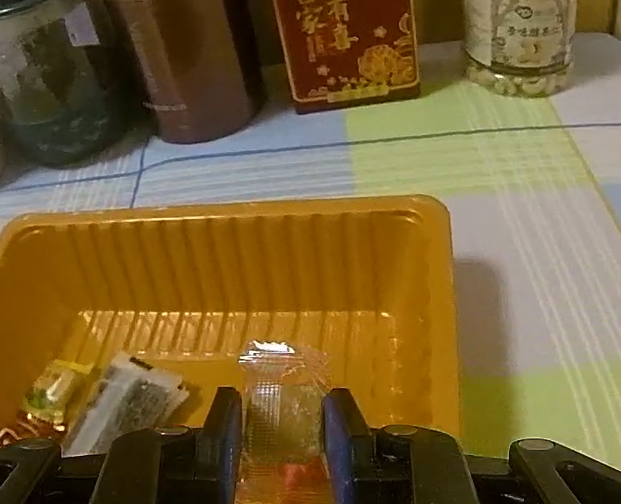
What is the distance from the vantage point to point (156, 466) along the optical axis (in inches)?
3.25

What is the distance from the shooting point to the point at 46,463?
0.269ft

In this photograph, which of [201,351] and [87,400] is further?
[201,351]

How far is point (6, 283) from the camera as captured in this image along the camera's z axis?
34.7 cm

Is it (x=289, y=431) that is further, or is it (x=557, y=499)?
(x=289, y=431)

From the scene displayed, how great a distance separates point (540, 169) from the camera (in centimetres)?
43.1

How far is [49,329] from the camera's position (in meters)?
0.372

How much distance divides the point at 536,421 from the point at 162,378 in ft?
0.658

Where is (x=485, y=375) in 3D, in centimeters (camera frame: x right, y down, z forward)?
(9.5, 6.7, 32.3)

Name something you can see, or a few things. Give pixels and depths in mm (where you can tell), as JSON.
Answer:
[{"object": "dark striped packet", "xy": [128, 403], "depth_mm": 311}, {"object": "orange plastic tray", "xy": [218, 245], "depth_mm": 350}, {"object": "clear-wrapped brown candy", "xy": [284, 415]}]

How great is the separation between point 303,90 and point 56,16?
0.208 metres

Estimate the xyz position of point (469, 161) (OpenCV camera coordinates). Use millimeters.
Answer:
(118, -67, 447)

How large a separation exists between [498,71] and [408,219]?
9.20 inches

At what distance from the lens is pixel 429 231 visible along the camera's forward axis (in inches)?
12.22

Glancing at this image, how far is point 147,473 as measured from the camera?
80mm

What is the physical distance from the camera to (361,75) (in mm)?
488

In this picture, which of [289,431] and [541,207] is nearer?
[289,431]

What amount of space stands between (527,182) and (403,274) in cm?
14.9
